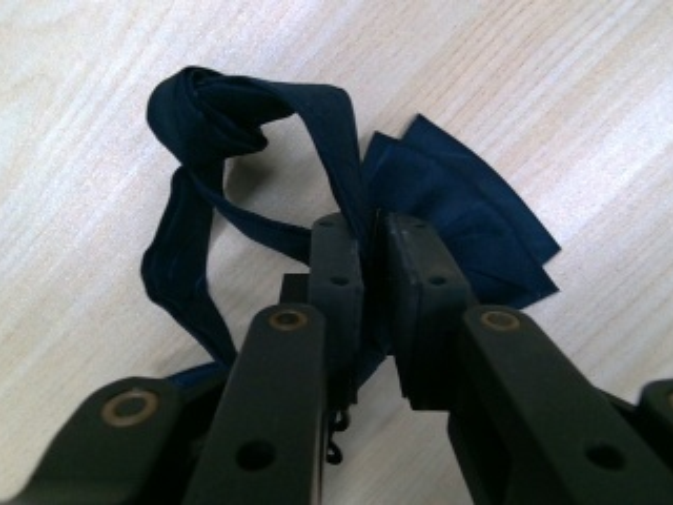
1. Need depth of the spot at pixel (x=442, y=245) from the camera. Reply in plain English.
9.2cm, roughly.
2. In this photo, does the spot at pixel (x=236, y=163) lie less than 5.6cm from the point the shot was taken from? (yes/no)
no
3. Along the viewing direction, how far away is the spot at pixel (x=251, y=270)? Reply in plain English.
12.1cm or so.
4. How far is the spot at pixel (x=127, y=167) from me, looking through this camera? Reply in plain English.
Somewhere near 12.1cm.
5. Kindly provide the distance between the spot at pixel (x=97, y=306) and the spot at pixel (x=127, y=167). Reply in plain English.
3.9cm
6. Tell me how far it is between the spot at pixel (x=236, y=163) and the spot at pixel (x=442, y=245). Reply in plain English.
My estimate is 5.6cm.
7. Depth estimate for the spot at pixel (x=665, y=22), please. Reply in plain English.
Roughly 11.3cm from the viewpoint.
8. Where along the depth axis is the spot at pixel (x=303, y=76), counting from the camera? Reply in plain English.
Depth: 11.8cm.
